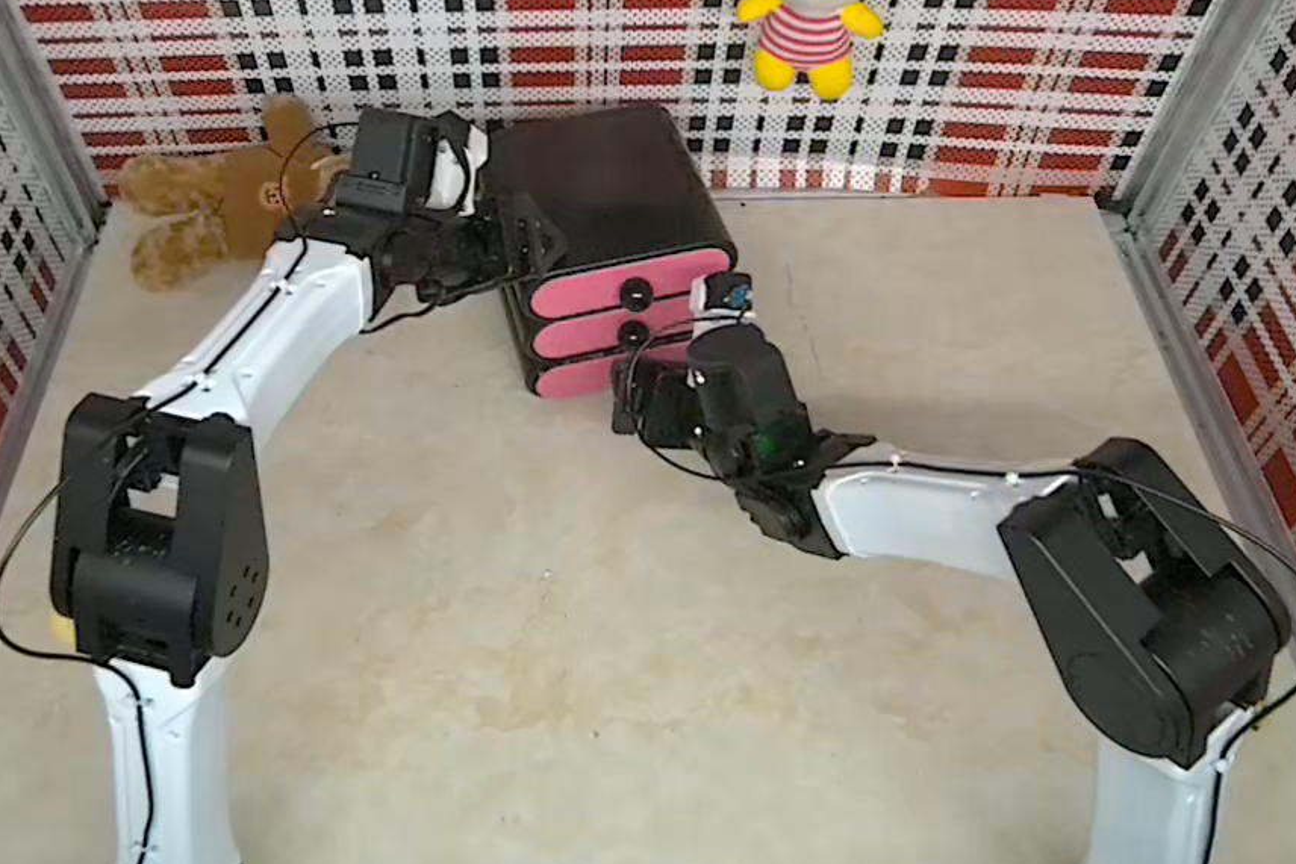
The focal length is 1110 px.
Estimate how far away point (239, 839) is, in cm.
82.6
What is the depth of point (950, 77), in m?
1.18
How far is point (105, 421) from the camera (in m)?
0.55
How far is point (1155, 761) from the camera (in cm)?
52.1
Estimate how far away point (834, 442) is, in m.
0.76
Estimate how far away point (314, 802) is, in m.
0.84
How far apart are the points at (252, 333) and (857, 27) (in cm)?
64.5
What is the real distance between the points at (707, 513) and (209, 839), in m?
0.51
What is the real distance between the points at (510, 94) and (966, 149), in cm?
51.4
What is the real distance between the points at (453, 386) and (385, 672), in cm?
28.5
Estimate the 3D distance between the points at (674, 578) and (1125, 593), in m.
0.48
